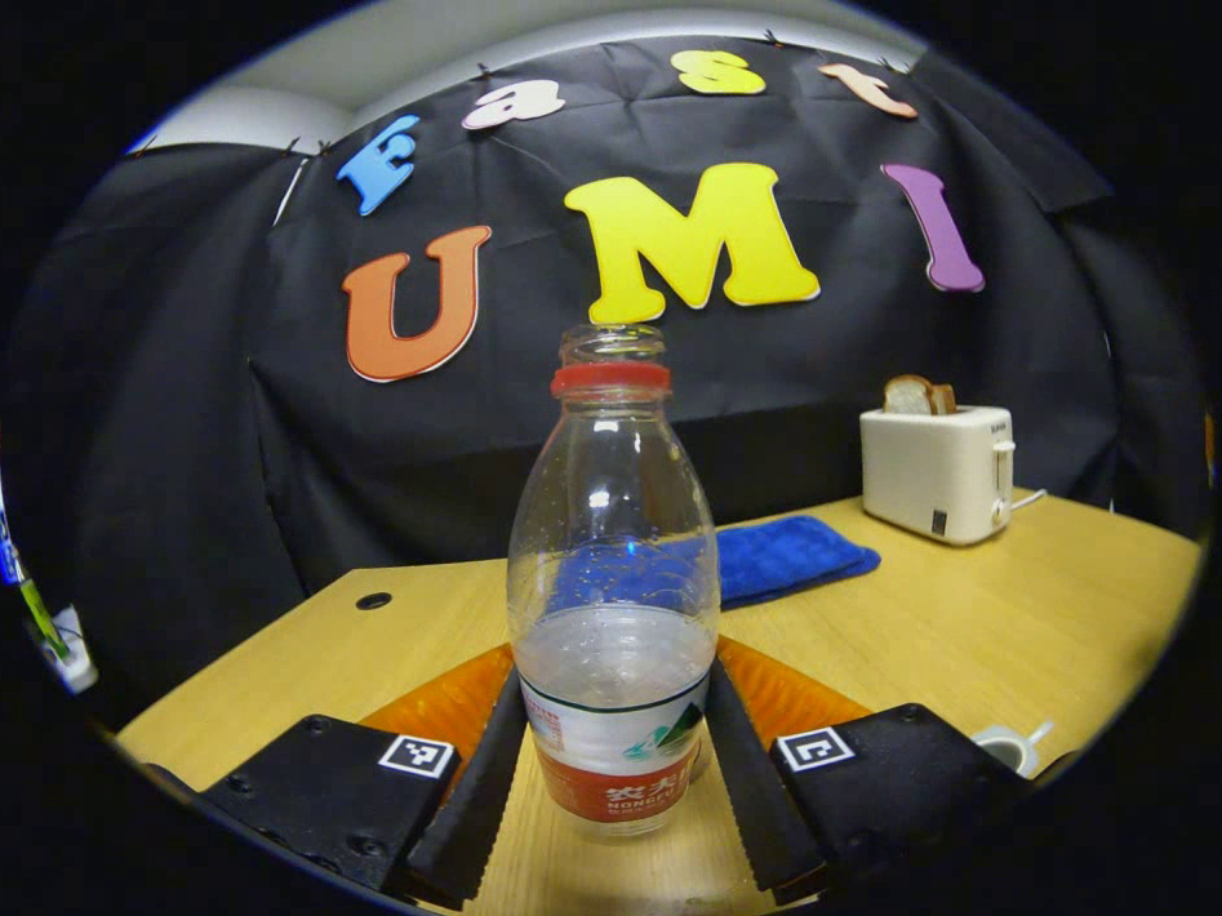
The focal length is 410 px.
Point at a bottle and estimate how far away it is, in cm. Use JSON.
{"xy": [612, 552], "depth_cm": 9.0}
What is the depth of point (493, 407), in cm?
54.0
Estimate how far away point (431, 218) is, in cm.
53.2
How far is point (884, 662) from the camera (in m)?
0.211
